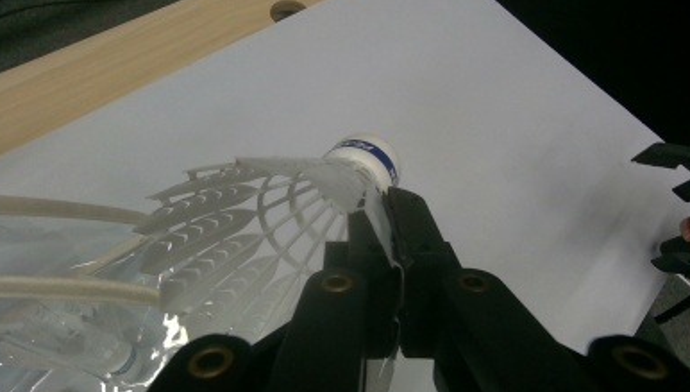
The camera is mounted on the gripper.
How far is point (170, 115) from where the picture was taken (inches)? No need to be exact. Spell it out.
Fifteen inches.
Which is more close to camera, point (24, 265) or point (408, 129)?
Point (24, 265).
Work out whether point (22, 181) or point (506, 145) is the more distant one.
Point (506, 145).
